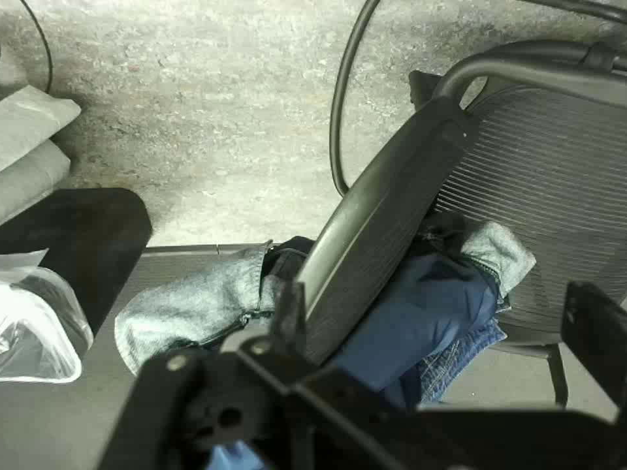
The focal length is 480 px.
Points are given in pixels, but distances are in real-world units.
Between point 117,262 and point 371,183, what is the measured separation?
120.5 centimetres

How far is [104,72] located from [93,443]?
1736 mm

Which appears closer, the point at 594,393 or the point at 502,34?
the point at 502,34

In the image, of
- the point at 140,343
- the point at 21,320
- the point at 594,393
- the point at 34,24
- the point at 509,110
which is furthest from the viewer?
the point at 594,393

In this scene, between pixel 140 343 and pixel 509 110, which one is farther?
pixel 509 110

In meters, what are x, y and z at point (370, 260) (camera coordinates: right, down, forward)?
(0.044, 0.019, 0.362)

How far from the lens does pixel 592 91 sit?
484 mm

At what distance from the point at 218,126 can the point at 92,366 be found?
47.14 inches

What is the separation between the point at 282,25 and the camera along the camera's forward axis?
117.7 cm

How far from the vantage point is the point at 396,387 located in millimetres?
535

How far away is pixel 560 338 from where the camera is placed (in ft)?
3.061

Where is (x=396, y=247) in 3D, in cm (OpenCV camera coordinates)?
(7.7, 1.1, 44.2)

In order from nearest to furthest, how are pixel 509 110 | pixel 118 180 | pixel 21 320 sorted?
1. pixel 509 110
2. pixel 21 320
3. pixel 118 180

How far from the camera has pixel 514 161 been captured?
823 millimetres

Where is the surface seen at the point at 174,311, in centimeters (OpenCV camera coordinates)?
(-15.5, 8.6, 54.8)

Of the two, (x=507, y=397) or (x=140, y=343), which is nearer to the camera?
(x=140, y=343)

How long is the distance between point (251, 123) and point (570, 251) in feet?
2.842

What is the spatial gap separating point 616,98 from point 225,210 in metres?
1.187

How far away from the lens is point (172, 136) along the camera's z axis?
4.564 ft

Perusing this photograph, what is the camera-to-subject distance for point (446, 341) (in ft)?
1.614

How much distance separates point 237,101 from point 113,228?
493mm

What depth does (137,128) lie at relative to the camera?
4.554 feet

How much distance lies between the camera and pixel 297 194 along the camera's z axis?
1449 millimetres
